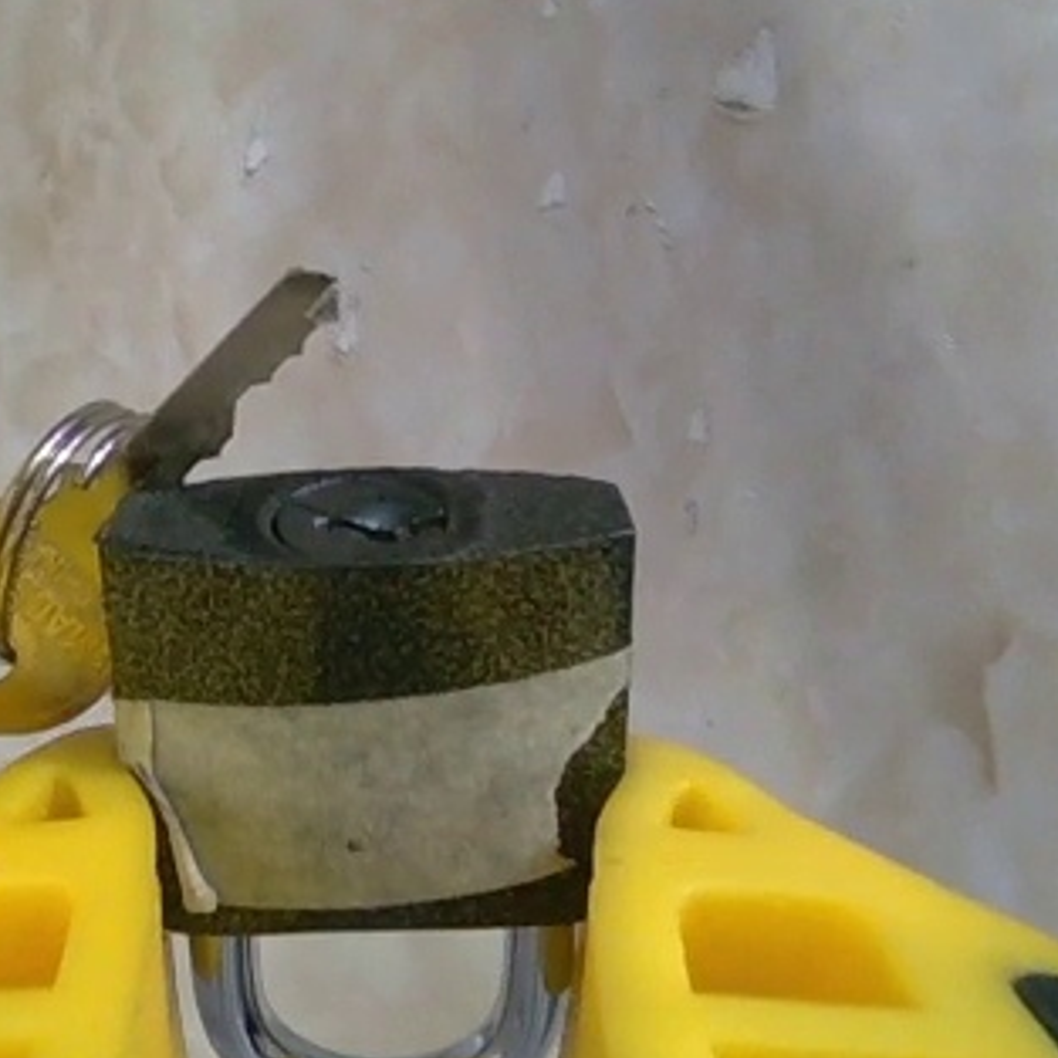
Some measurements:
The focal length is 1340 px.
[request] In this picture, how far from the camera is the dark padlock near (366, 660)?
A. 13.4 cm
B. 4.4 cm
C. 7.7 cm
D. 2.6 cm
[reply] C. 7.7 cm
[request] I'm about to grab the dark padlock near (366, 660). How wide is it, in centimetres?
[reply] 3.1 cm
